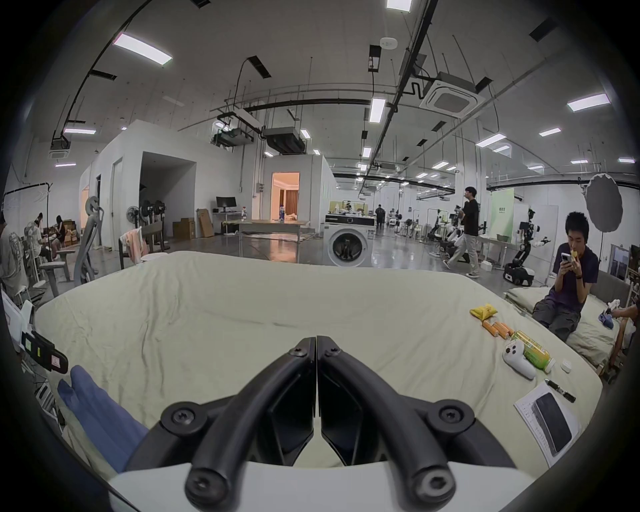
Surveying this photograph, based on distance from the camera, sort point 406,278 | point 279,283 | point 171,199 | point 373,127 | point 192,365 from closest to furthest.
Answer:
point 192,365, point 279,283, point 406,278, point 171,199, point 373,127

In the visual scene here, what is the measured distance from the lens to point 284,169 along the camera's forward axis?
6.734m

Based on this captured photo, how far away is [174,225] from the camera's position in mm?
4703

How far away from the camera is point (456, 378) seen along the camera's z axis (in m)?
0.278

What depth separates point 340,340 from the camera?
43.4 centimetres

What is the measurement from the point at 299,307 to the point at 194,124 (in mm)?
9023

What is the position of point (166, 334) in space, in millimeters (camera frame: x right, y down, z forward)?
(-390, 198, 351)

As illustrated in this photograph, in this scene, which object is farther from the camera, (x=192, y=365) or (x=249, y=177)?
(x=249, y=177)

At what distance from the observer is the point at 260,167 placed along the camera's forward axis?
6.525 metres

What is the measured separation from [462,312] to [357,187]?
8.044 m

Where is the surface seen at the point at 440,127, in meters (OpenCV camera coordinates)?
(5.180, -5.535, 5.791)

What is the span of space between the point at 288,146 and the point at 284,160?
88.0 cm

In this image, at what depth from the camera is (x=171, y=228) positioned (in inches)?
194.36

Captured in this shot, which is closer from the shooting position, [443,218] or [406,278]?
[406,278]

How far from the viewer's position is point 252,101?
16.355ft

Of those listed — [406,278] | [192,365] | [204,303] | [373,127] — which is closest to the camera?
[192,365]

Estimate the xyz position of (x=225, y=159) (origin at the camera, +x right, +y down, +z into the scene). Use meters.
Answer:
(-3.345, -3.408, 5.587)

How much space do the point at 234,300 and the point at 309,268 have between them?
47.7cm

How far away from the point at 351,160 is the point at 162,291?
30.764 ft

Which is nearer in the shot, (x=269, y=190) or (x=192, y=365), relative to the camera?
(x=192, y=365)

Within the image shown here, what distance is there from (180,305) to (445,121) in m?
9.210

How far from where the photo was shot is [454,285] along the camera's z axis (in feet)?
2.658

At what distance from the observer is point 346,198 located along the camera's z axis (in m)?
7.964
